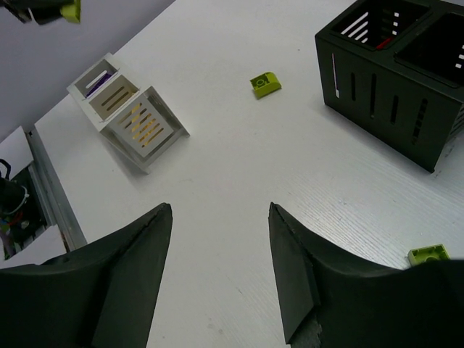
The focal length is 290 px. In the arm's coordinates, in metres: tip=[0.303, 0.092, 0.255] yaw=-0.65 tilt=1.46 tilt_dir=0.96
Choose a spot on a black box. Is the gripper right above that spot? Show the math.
Black box: pixel (390, 54)
Spot straight below the gripper: (294, 294)
Gap right in the image ~ 0.148 m
Gap up in the image ~ 0.208 m
Image right, in the arm's axes = (cos(yaw), sin(yaw)) = (cos(-0.65), sin(-0.65)) = (0.796, -0.605)
Image up, in the arm's axes = (-sin(yaw), cos(yaw)) = (0.605, 0.796)
Move = gap right * image right + gap up * image up = 0.148 * (0.796, -0.605) + 0.208 * (0.605, 0.796) = (0.244, 0.076) m
Goal = tip + move = (0.303, 0.092) + (0.244, 0.076) = (0.547, 0.168) m
Length of the move = sqrt(0.244**2 + 0.076**2) = 0.256 m
Lined up (within 0.02 m)? 0.256 >= 0.02, so no
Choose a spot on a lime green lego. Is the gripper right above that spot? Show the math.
Lime green lego: pixel (266, 83)
Spot straight below the gripper: (294, 294)
Gap right in the image ~ -0.008 m
Gap up in the image ~ 0.357 m
Image right, in the arm's axes = (cos(yaw), sin(yaw)) = (cos(-0.65), sin(-0.65)) = (0.796, -0.605)
Image up, in the arm's axes = (-sin(yaw), cos(yaw)) = (0.605, 0.796)
Move = gap right * image right + gap up * image up = -0.008 * (0.796, -0.605) + 0.357 * (0.605, 0.796) = (0.210, 0.289) m
Goal = tip + move = (0.303, 0.092) + (0.210, 0.289) = (0.513, 0.381) m
Length of the move = sqrt(0.210**2 + 0.289**2) = 0.357 m
Lined up (within 0.02 m)? 0.357 >= 0.02, so no
